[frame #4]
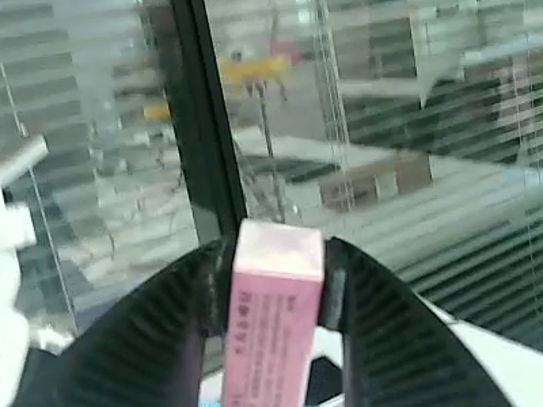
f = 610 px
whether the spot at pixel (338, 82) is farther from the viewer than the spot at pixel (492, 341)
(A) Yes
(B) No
(A)
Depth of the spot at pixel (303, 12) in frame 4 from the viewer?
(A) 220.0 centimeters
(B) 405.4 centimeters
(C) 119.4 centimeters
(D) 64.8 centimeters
(D)
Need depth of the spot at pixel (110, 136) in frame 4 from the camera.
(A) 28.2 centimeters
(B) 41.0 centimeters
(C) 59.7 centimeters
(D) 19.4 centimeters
(C)
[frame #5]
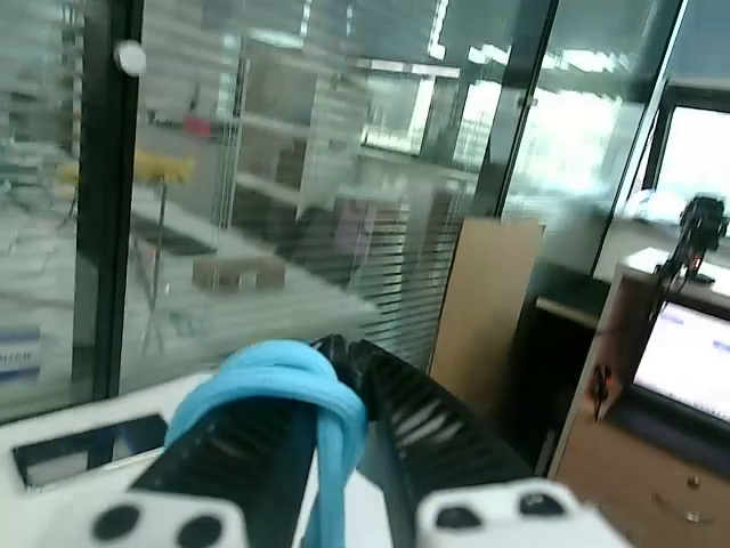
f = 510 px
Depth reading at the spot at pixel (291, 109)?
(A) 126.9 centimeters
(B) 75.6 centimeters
(B)
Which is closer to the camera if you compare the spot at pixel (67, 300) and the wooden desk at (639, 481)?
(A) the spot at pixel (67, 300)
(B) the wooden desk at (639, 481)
(A)
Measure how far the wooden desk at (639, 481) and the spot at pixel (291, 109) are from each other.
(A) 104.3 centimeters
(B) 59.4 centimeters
(A)
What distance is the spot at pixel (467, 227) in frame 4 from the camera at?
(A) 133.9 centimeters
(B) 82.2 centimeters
(B)
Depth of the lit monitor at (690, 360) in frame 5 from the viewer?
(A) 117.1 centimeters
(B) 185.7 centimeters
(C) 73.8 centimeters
(A)
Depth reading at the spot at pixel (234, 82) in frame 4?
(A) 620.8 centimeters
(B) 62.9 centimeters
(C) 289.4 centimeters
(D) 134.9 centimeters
(B)
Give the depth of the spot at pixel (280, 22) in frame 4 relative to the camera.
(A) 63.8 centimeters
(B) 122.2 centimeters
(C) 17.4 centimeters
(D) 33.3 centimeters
(A)
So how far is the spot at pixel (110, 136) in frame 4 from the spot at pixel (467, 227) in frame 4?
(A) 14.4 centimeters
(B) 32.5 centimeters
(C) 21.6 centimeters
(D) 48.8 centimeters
(D)
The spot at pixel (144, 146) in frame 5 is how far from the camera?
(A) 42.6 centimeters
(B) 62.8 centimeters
(B)
